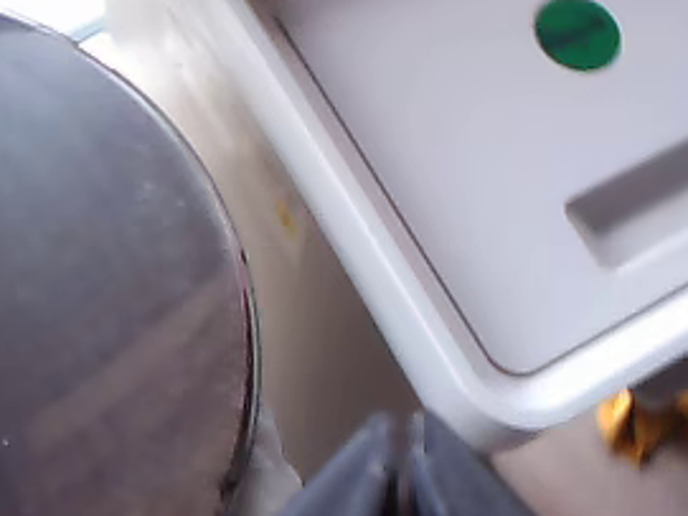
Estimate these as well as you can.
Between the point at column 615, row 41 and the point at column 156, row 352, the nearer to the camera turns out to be the point at column 156, row 352.
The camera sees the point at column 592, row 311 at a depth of 40.3 cm.
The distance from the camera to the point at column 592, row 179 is 42.3 cm.
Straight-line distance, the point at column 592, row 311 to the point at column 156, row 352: 15.2 cm.
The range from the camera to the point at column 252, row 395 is 37.3 cm.
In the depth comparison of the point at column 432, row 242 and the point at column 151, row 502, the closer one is the point at column 151, row 502.
